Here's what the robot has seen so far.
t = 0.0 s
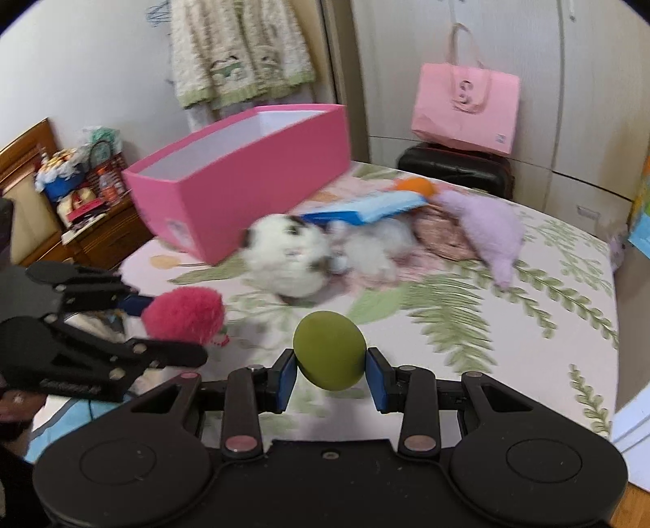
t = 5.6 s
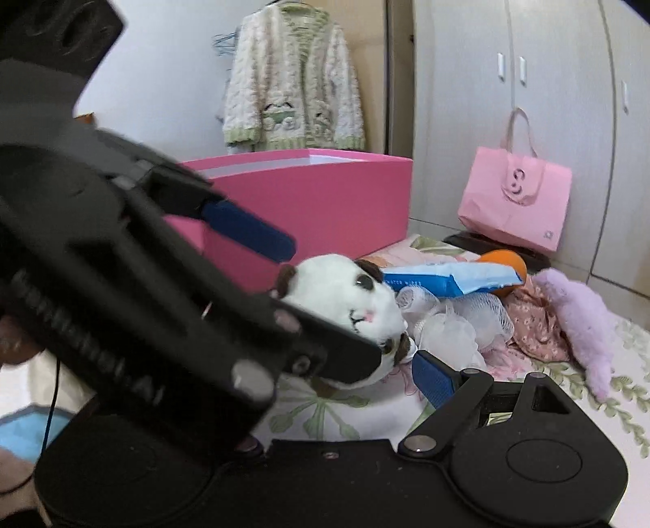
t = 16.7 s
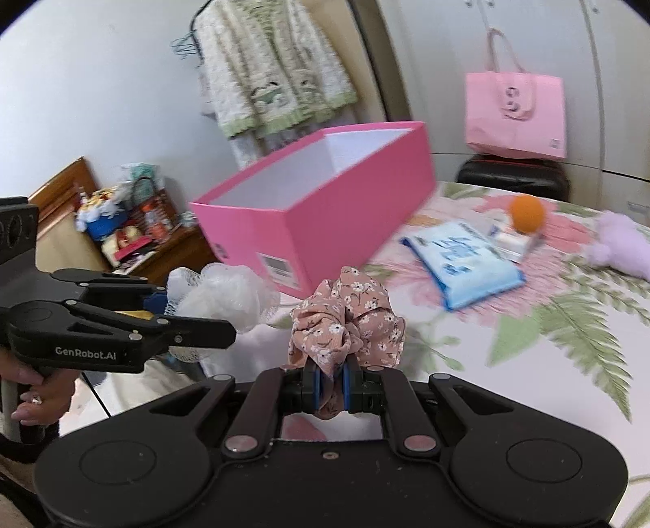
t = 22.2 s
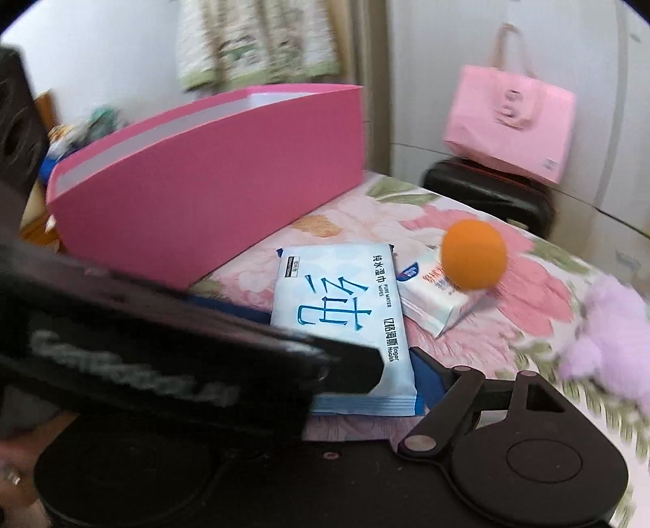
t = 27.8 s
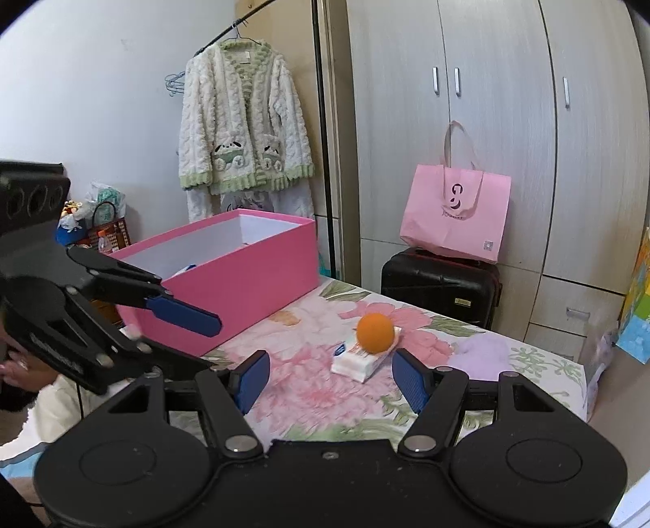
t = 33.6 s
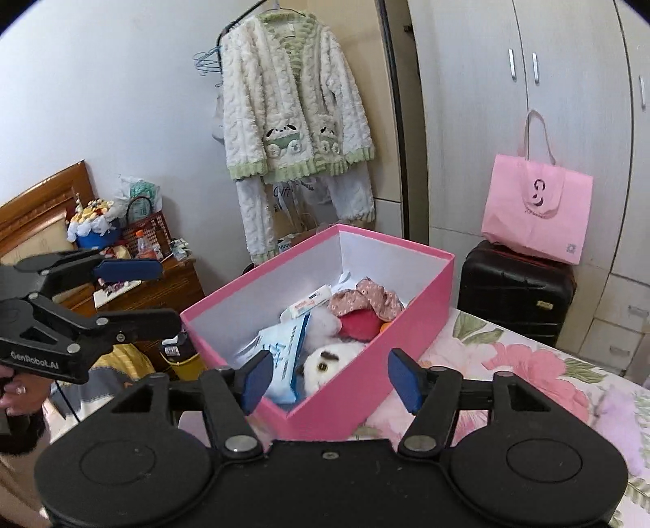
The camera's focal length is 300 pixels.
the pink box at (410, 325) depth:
30.7 cm.
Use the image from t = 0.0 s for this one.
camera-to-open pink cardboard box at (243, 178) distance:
30.7 cm.
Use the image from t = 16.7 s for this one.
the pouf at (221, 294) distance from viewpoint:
18.0 cm.
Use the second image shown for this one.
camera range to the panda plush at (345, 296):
14.0 cm.
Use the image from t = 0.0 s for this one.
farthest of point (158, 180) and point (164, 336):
Point (158, 180).
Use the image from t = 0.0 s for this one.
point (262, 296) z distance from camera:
28.1 cm.
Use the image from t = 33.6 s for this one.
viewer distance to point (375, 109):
104.5 cm.
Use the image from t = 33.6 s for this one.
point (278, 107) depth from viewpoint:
85.4 cm.
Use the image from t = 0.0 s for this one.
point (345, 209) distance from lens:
26.8 cm.
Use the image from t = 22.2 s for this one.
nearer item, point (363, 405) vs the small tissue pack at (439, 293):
Point (363, 405).
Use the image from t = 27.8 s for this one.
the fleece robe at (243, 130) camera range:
100.1 cm.
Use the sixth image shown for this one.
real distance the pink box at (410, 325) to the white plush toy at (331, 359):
8.9 cm.
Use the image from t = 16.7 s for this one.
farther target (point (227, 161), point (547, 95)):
Point (227, 161).
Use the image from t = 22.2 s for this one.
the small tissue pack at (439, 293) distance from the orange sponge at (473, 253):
3.0 cm.
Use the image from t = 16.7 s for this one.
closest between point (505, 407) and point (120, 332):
Point (505, 407).
